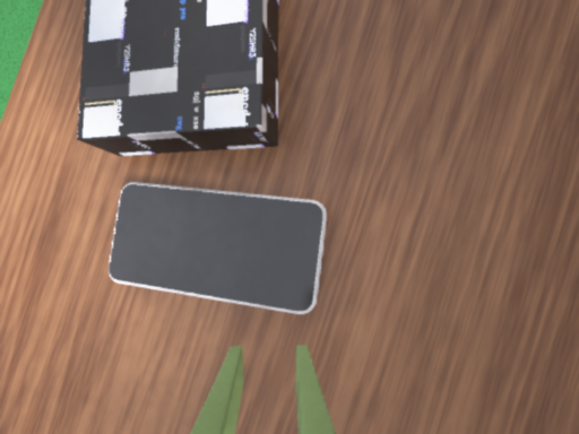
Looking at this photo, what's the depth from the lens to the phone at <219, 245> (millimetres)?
approximately 242 millimetres
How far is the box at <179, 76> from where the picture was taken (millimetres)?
approximately 221 millimetres
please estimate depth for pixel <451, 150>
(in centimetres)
approximately 22.5 centimetres
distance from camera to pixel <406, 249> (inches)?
approximately 8.8 inches
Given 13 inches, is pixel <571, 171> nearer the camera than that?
yes
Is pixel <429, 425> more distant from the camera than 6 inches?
yes
